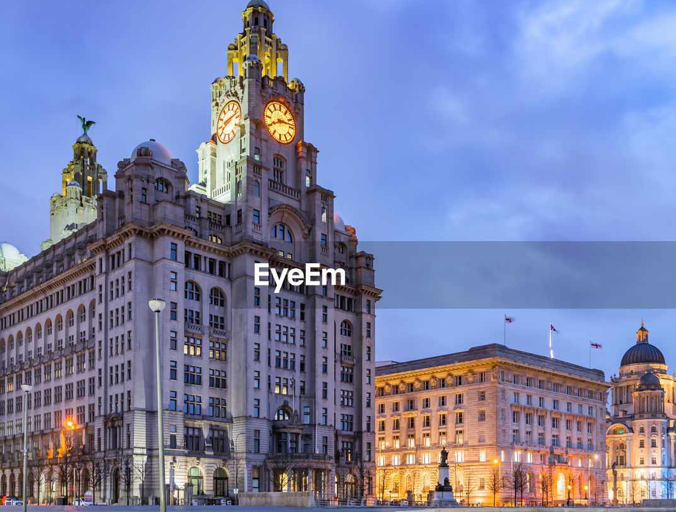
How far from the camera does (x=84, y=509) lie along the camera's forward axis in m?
52.1

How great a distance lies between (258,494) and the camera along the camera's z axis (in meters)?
63.6

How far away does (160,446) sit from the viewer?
34.3m

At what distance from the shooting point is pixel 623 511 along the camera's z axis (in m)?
29.0

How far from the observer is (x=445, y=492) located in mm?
63004

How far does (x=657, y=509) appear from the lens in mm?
29990
